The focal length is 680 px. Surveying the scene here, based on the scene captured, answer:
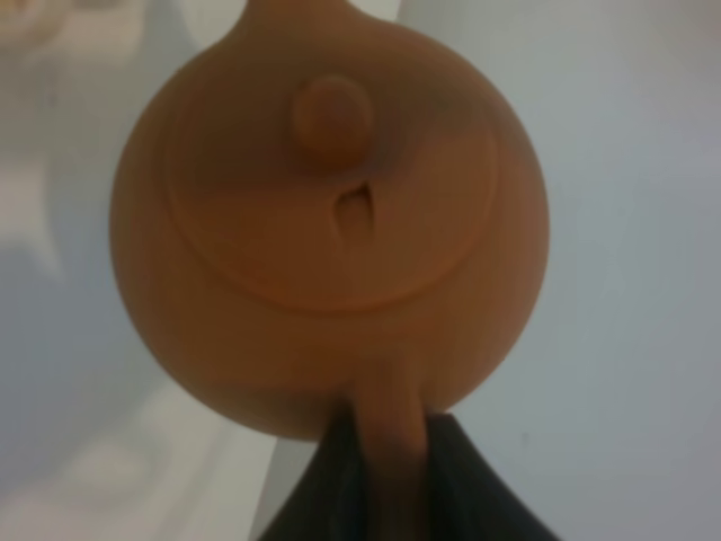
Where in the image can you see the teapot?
[332,214]

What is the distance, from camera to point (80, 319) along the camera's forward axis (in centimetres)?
22.9

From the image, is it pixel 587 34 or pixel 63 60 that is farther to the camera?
pixel 587 34

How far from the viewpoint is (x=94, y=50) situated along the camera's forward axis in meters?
0.205

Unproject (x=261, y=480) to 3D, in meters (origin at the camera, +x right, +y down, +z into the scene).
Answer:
(-0.052, 0.108, 0.355)

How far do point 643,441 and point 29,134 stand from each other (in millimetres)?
319

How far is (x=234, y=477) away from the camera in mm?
333

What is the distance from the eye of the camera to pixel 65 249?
21.6 cm

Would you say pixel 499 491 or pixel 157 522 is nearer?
pixel 499 491

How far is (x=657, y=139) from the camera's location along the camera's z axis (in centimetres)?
34.7

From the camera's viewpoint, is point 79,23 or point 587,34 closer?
point 79,23

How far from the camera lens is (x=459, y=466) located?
95 millimetres

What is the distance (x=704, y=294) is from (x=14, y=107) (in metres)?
0.329

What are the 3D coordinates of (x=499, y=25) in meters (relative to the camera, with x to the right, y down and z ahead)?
(0.069, -0.124, 0.347)

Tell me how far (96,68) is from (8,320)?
7.9 centimetres

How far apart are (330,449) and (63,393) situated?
0.161 metres

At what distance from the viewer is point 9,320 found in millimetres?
206

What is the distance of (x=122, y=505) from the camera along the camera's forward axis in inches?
10.67
